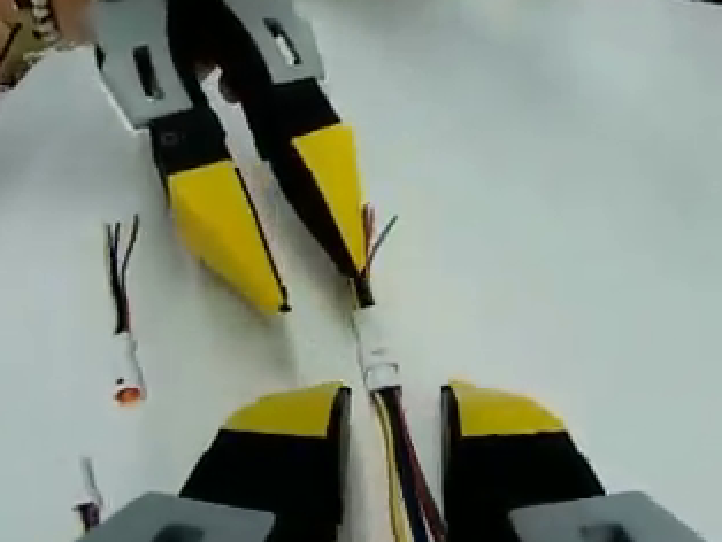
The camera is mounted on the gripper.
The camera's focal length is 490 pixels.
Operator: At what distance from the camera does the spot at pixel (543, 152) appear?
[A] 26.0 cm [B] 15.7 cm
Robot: A
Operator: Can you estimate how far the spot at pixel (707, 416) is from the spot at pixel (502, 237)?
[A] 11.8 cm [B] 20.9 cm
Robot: A
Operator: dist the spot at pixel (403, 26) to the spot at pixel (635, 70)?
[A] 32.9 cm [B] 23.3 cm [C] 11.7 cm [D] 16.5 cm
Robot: B
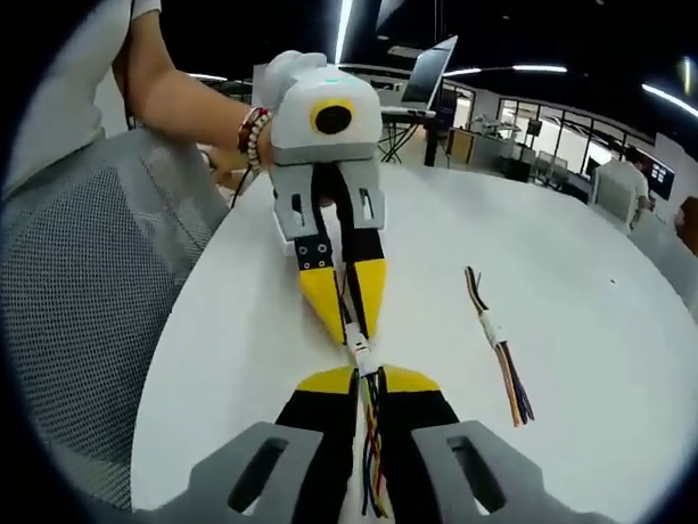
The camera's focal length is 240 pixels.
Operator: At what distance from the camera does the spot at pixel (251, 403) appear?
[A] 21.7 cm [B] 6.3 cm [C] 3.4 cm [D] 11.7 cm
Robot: D
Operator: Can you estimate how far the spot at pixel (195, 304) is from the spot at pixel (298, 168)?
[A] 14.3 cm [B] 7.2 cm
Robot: A
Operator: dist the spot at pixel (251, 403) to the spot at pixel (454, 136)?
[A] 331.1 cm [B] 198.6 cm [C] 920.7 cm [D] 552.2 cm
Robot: D
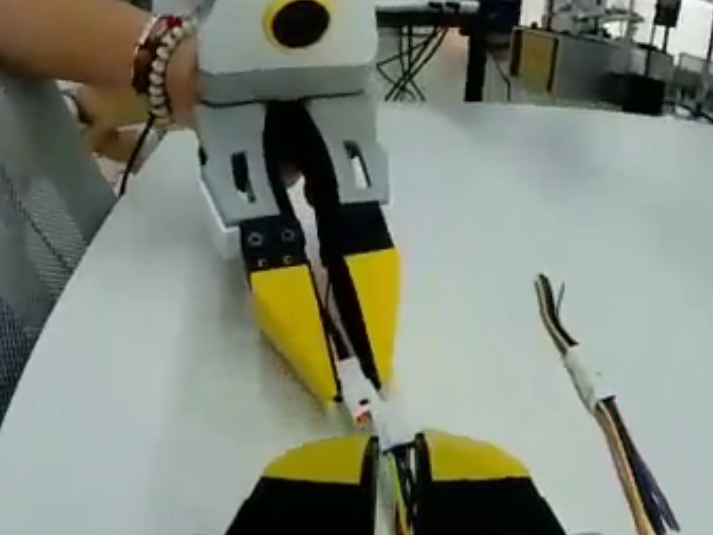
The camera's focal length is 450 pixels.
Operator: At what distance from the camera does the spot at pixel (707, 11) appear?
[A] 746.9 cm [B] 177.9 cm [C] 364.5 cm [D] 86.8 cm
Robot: C
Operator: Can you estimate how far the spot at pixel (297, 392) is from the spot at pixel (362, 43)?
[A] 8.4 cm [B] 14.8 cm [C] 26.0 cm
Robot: B
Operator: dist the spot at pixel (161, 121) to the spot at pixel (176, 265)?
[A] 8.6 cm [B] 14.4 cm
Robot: A
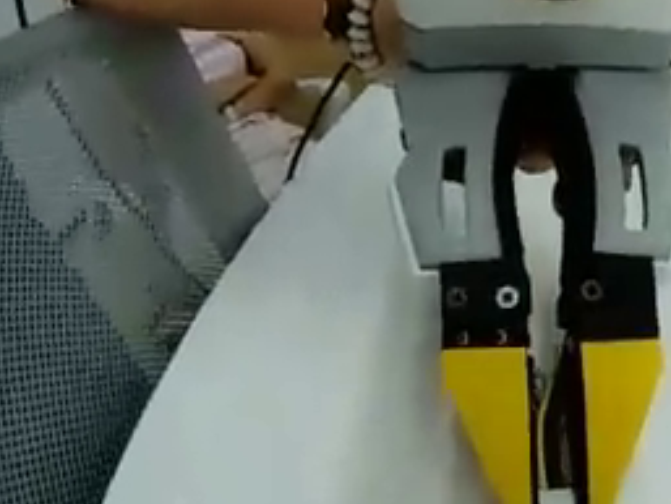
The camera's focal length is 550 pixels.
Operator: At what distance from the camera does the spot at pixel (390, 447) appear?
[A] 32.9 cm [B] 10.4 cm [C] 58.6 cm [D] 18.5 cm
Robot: D
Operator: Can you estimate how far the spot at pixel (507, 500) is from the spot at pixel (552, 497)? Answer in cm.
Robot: 1.3 cm
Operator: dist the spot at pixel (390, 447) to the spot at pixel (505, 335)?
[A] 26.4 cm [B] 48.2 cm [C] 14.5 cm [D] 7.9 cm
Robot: D
